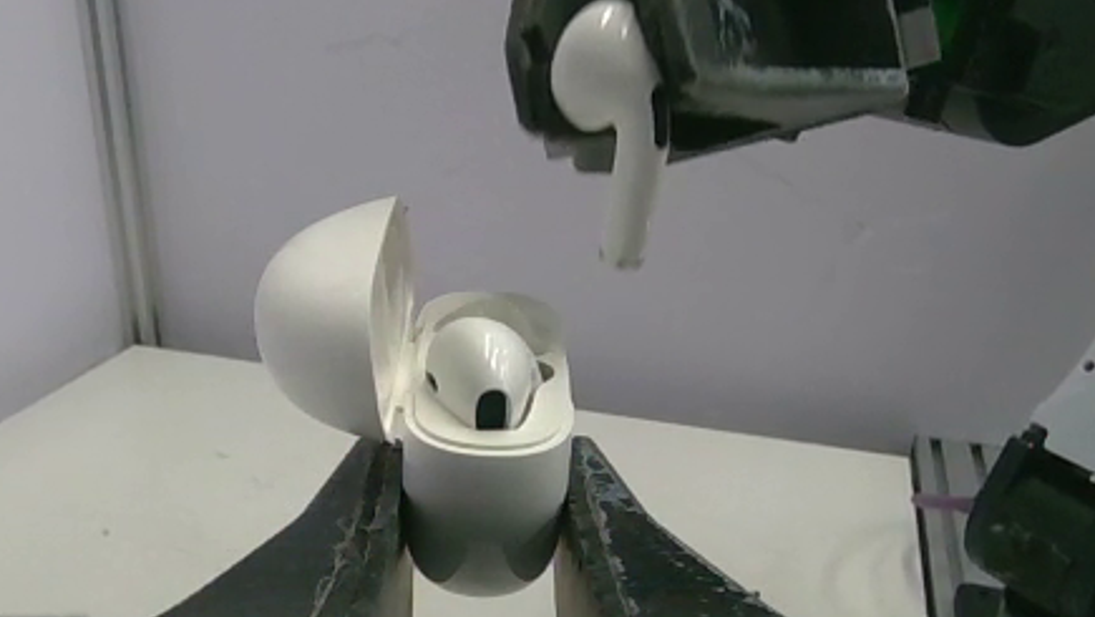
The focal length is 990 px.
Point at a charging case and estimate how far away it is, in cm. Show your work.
Location: (343, 343)
Edge pixels: (318, 224), (554, 528)
Size in pixels = √((554 − 318)² + (528 − 224)²) = 385 px
Real size ≈ 4.6 cm
Depth = focal length × real size ÷ size in pixels = 990 × 4.6 ÷ 385 = 11.8 cm
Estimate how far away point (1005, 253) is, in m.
0.722
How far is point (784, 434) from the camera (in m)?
0.821
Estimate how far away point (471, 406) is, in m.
0.112
